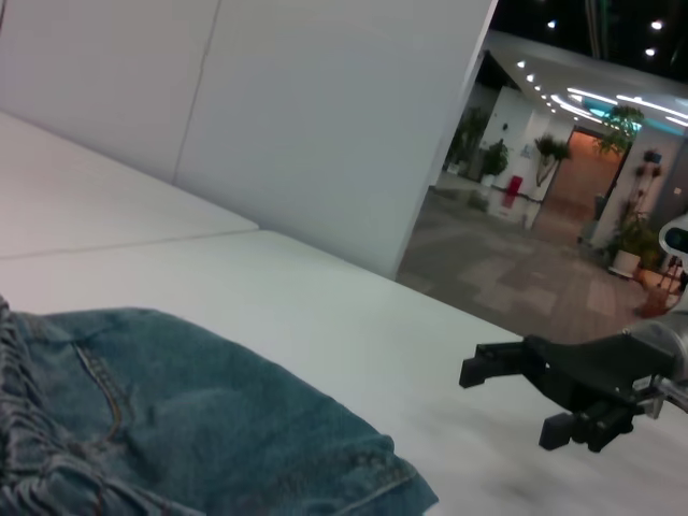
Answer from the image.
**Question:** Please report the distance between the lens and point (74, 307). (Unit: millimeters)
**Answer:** Depth: 496 mm.

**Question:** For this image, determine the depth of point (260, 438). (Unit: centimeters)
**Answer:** 38.4 cm or so.

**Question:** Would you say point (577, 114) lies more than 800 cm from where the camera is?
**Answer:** no

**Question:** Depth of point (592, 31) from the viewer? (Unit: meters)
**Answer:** I'd estimate 4.974 m.

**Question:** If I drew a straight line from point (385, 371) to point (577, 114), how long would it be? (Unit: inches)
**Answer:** Estimated: 199.7 in.

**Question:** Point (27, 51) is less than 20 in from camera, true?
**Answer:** no

